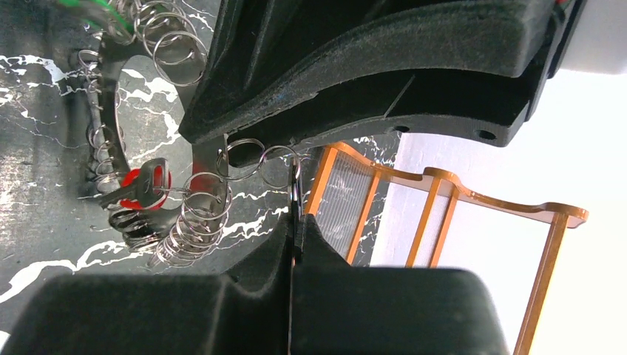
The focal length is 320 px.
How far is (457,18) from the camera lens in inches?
2.72

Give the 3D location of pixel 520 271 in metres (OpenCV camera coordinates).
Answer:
(0.373, 0.164, 0.573)

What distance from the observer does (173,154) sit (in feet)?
0.906

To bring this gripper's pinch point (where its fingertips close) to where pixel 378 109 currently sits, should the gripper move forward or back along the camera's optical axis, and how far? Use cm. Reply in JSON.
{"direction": "back", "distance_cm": 2.7}

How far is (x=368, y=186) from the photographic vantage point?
56.6 cm

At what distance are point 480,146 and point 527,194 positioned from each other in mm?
120

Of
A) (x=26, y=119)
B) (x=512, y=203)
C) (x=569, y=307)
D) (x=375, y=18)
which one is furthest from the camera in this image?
(x=569, y=307)

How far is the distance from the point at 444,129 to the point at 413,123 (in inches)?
0.45

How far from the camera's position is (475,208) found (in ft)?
2.030

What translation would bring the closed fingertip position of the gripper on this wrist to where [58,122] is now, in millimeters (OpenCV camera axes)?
(-159, -56, 57)

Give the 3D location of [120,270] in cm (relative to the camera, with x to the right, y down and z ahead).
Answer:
(-16.0, 7.4, 26.3)

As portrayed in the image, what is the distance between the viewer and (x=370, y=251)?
691 millimetres

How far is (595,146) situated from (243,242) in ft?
1.899

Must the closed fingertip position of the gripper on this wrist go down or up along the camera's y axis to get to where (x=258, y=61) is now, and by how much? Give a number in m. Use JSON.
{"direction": "up", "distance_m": 0.059}

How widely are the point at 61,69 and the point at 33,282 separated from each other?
0.474ft

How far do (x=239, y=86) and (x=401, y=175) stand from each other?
395 mm

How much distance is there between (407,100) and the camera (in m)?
0.118

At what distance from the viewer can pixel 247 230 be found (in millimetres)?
373

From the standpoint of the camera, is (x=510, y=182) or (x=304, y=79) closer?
(x=304, y=79)

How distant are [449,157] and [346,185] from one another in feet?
0.874

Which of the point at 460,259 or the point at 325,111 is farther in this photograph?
the point at 460,259

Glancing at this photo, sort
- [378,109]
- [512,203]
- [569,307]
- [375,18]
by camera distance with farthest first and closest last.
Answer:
1. [569,307]
2. [512,203]
3. [378,109]
4. [375,18]

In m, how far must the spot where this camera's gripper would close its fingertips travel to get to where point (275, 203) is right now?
0.254

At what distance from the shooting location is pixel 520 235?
575mm

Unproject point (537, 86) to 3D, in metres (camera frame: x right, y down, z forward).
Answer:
(0.068, -0.029, 0.097)

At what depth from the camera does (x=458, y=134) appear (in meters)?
0.121

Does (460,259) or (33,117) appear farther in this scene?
(460,259)
